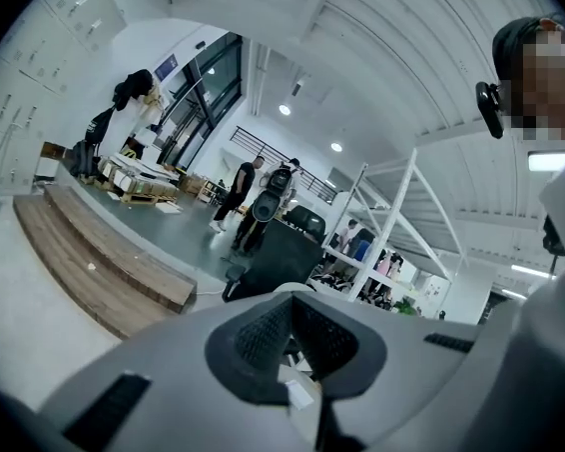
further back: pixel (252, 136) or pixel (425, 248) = Pixel (252, 136).
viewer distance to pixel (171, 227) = 1.56 meters.
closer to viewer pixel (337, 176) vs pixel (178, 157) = Pixel (178, 157).
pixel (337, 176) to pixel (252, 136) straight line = 4.54 meters.
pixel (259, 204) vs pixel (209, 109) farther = Pixel (209, 109).
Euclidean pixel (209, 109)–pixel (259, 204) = 4.14 meters.
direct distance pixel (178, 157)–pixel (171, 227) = 3.54 meters.
